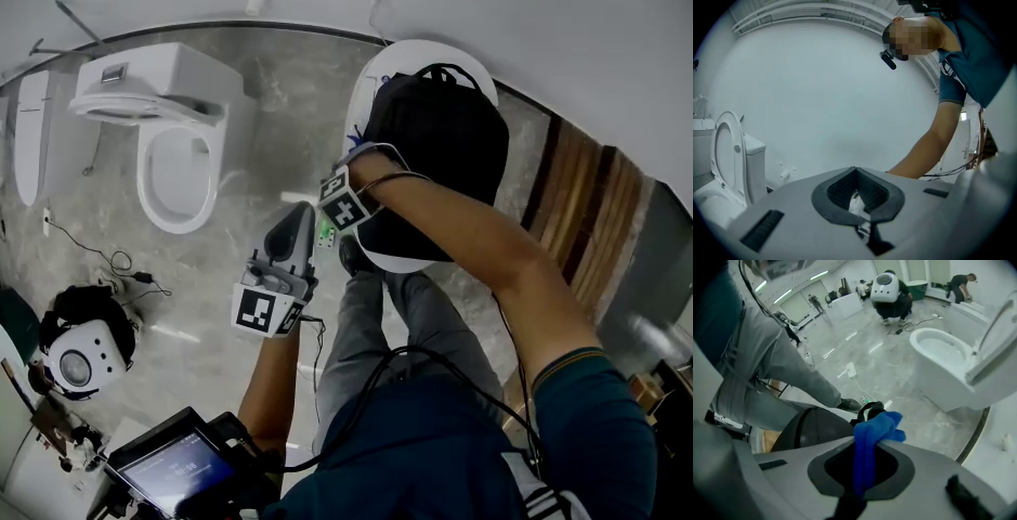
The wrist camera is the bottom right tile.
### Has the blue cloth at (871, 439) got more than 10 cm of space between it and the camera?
No.

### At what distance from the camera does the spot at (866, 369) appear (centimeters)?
About 130.2 cm.

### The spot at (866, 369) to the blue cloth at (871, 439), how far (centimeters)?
About 129.0 cm.

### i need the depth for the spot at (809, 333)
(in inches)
About 101.2 in.

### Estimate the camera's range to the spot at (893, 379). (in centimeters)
About 107.4 cm.

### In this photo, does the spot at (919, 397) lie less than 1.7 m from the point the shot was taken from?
Yes.

